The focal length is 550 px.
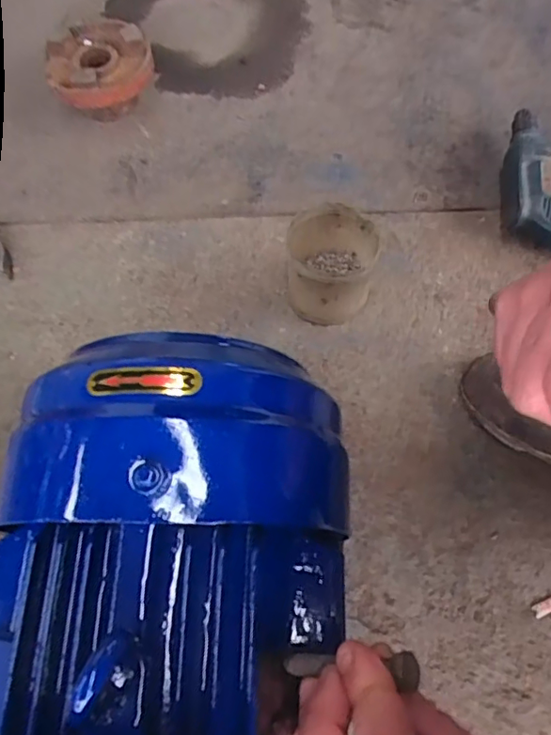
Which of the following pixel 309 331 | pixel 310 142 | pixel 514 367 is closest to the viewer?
pixel 514 367

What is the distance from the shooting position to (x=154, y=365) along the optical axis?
283 mm

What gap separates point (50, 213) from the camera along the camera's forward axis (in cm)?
78.8

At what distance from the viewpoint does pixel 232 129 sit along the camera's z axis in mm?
846

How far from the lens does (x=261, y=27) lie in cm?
92.8

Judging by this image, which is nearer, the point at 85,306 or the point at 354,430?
the point at 354,430

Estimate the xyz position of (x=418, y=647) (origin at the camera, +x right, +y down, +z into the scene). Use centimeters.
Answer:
(14.1, 27.6, 54.1)

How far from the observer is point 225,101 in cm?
86.9

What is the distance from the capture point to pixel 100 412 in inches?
10.79

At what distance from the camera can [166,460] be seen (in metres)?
0.263

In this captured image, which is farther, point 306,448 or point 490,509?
point 490,509

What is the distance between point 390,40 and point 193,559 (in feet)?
3.090

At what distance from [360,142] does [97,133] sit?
407 millimetres

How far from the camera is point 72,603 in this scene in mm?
255

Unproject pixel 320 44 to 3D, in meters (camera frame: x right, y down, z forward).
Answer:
(0.074, -0.537, 0.913)

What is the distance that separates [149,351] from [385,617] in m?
0.406

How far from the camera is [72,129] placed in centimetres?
86.4

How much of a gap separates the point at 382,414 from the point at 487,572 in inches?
7.77

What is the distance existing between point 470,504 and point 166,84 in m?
0.783

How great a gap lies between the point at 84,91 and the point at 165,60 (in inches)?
7.87

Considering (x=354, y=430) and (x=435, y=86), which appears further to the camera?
(x=435, y=86)

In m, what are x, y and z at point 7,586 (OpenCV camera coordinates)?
(-0.141, 0.115, 0.289)

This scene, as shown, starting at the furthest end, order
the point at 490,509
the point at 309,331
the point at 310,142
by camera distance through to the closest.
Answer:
the point at 310,142 > the point at 309,331 > the point at 490,509
